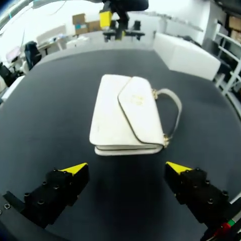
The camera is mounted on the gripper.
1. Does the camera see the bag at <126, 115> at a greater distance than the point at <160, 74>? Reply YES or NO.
NO
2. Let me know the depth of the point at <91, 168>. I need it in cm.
19.6 centimetres, roughly.
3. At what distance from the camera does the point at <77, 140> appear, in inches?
Estimated at 9.1 inches.
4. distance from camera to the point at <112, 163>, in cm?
The point at <112, 163> sits about 20.3 centimetres away.
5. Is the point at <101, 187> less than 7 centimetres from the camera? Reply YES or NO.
NO
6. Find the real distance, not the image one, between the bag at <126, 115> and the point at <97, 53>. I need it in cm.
~58.1 centimetres
